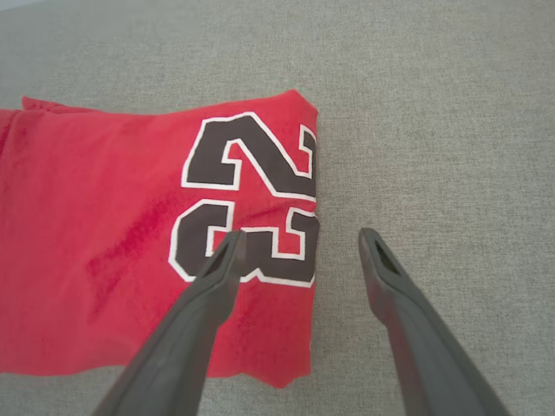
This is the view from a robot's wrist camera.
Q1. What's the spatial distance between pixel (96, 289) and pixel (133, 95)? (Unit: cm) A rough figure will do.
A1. 16 cm

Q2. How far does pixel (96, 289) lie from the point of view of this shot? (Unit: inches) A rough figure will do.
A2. 6 in

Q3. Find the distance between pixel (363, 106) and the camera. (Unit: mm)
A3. 190 mm

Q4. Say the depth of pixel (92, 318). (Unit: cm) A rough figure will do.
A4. 15 cm

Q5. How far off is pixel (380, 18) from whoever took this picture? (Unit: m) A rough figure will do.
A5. 0.22 m

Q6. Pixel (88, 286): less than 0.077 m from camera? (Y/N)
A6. N

